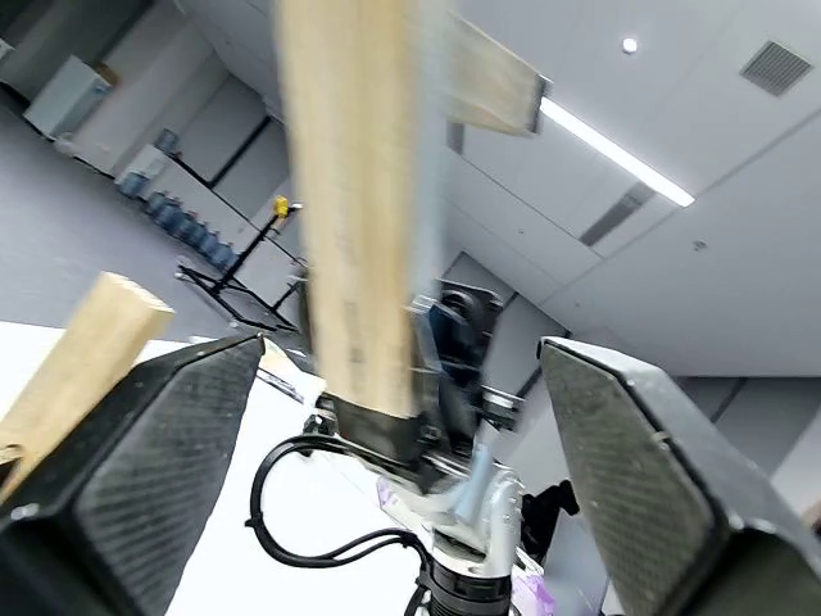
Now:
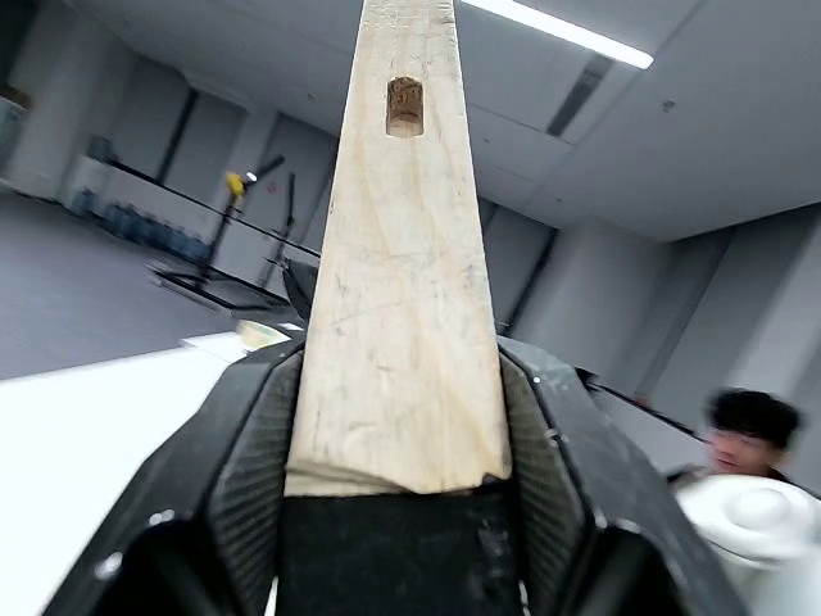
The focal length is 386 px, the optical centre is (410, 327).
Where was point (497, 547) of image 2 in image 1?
moved
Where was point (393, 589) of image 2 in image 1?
moved
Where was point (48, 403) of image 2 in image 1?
[36, 354]
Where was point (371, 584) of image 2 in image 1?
moved
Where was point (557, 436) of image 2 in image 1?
on the gripper
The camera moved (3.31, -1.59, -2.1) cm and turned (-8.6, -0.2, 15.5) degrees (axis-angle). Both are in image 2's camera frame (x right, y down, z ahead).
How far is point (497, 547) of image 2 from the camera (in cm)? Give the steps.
In image 1: it moved, so can't triangulate
Depth ≈ 6.3 cm
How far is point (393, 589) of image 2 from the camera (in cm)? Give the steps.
In image 1: it moved, so can't triangulate
Depth ≈ 6.2 cm
